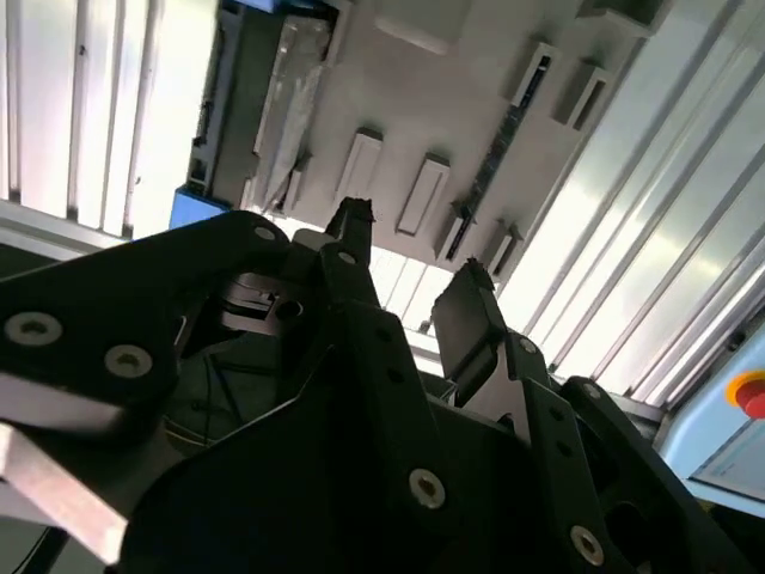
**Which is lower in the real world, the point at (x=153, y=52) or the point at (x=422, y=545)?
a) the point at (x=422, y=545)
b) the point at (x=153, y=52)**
b)

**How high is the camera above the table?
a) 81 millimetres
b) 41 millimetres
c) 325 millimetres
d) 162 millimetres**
c)

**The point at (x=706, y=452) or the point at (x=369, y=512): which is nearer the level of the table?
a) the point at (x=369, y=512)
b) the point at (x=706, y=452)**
b)

